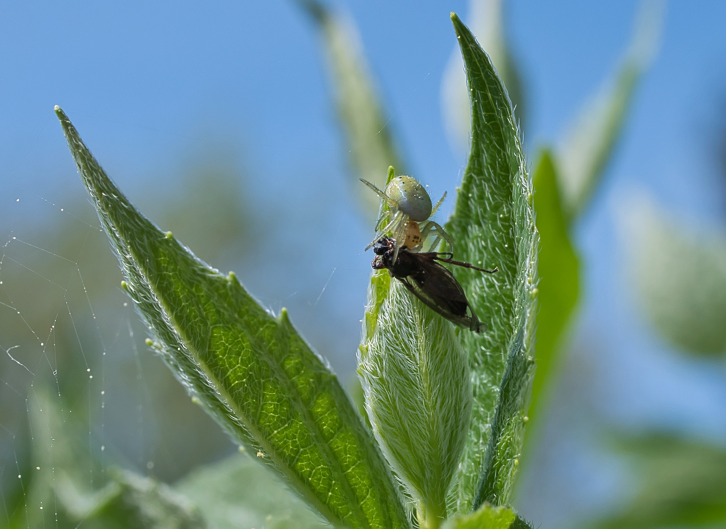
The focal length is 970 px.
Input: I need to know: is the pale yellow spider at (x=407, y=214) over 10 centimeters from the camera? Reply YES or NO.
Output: NO
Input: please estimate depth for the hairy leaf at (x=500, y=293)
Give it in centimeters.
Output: 5.5 centimeters
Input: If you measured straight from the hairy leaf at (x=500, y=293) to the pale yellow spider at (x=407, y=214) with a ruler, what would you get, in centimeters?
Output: 0.7 centimeters
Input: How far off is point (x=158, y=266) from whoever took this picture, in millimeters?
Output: 48 millimeters
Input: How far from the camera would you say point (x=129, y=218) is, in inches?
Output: 1.9 inches
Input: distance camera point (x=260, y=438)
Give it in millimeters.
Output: 51 millimeters
